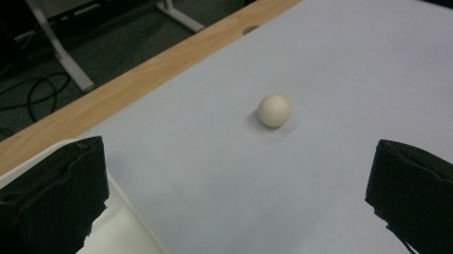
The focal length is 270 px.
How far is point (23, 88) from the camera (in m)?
1.49
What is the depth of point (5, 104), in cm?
141.9
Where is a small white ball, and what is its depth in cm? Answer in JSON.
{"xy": [274, 110], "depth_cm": 31.4}
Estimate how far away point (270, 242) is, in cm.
25.2
